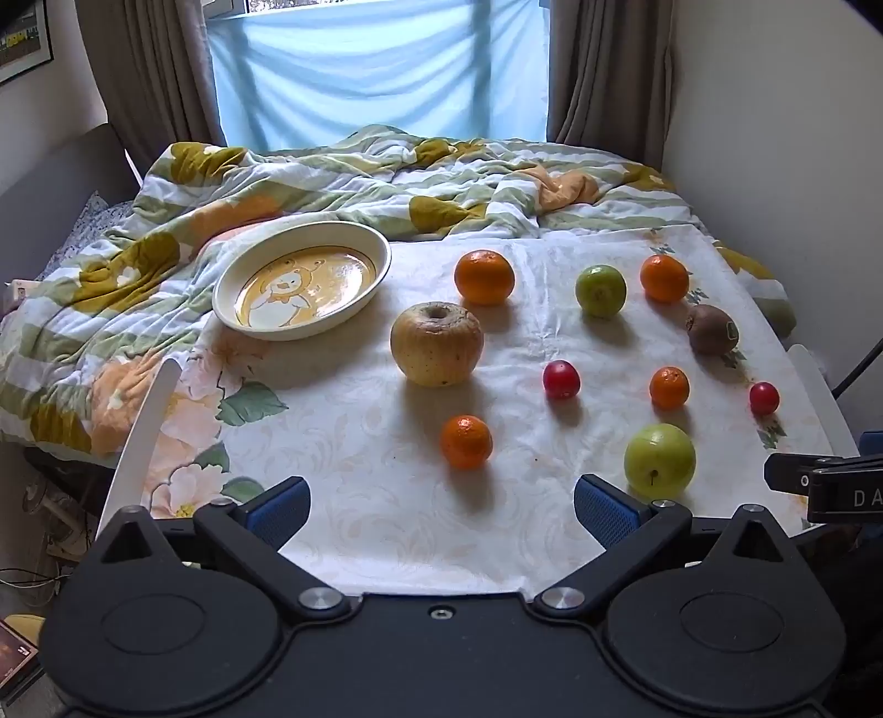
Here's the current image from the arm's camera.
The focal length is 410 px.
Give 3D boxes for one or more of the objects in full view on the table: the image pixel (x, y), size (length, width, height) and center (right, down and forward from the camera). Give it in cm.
- green apple: [660, 459]; [4.9, 4.7, 4.5]; [15.0, 7.7, 25.6] cm
- yellow red apple: [434, 343]; [5.9, 5.7, 5.6]; [-0.3, -0.2, 31.2] cm
- red cherry tomato: [561, 380]; [2.7, 2.7, 2.2]; [9.4, 1.9, 32.0] cm

